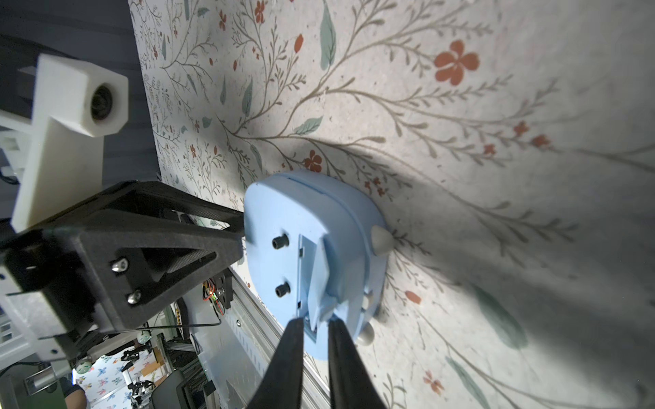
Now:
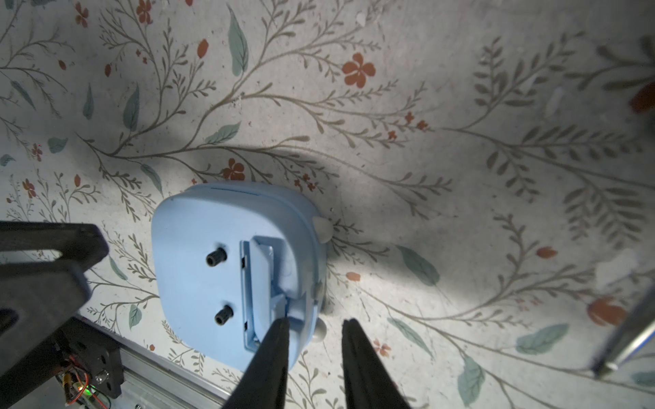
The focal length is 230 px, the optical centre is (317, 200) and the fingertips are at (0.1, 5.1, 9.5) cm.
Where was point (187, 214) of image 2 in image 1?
[263, 199]
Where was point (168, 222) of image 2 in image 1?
[253, 201]
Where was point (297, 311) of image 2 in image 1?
[341, 311]
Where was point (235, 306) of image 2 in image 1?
[292, 286]
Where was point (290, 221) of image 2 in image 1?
[344, 226]
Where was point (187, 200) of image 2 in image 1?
[264, 187]
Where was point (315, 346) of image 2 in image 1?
[365, 345]
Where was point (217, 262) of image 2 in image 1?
[280, 246]
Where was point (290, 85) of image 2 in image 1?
[373, 80]
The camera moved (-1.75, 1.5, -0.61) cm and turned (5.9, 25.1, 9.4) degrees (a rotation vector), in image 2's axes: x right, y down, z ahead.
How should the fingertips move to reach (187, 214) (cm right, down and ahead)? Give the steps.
In image 1: (263, 199)
Lens distortion: small
Without the rotation = (263, 199) rotated by (-5.9, -25.1, -9.4) degrees = (138, 247)
Shift in x = 138 − 187 = -49 px
Pixels from centre = 138 − 317 = -179 px
Depth = (focal length × move right − pixels from centre × move ahead) ÷ shift = (230 × (-1.75) − (-179) × (-0.61)) ÷ (-49) = (-402.5 − 109.19) ÷ (-49) = -511.69 ÷ (-49) = 10.4 cm
Right of the camera = (x − centre x) × depth ÷ focal length = (187 − 317) × 10.4 ÷ 230 = -5.9 cm
Down from the camera = (y − centre y) × depth ÷ focal length = (214 − 200) × 10.4 ÷ 230 = 0.6 cm
From the fingertips = (right, down, depth) − fingertips = (-5.9, 0.6, 10.4) − (0.1, 5.1, 9.5) = (-6.0, -4.5, 0.9) cm
Between the fingers? no
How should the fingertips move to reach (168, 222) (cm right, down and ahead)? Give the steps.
In image 1: (253, 201)
Lens distortion: small
Without the rotation = (253, 201) rotated by (-5.9, -25.1, -9.4) degrees = (122, 252)
Shift in x = 122 − 168 = -46 px
Pixels from centre = 122 − 317 = -195 px
Depth = (focal length × move right − pixels from centre × move ahead) ÷ shift = (230 × (-1.75) − (-195) × (-0.61)) ÷ (-46) = (-402.5 − 118.95) ÷ (-46) = -521.45 ÷ (-46) = 11.3 cm
Right of the camera = (x − centre x) × depth ÷ focal length = (168 − 317) × 11.3 ÷ 230 = -7.3 cm
Down from the camera = (y − centre y) × depth ÷ focal length = (222 − 200) × 11.3 ÷ 230 = 1.1 cm
From the fingertips = (right, down, depth) − fingertips = (-7.3, 1.1, 11.3) − (0.1, 5.1, 9.5) = (-7.4, -4.0, 1.8) cm
Between the fingers? no
